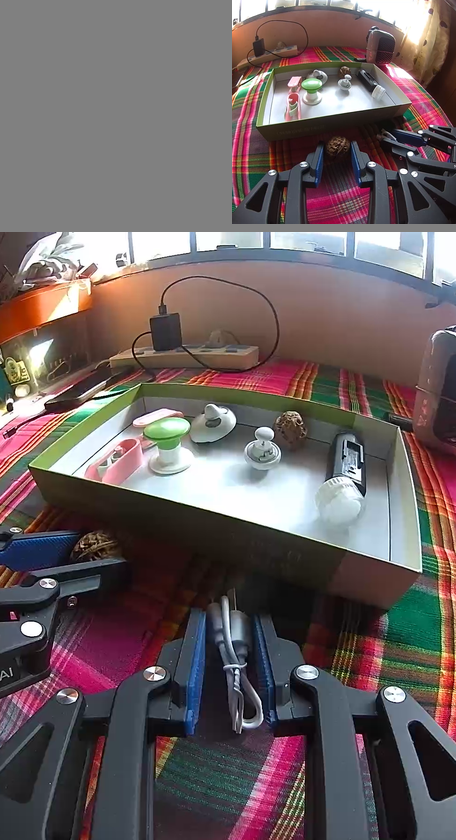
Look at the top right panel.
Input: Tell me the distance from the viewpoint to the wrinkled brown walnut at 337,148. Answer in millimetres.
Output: 104 millimetres from the camera.
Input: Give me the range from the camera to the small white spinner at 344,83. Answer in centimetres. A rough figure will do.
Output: About 19 centimetres from the camera.
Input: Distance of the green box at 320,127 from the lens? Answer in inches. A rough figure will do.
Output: Its depth is about 5 inches.
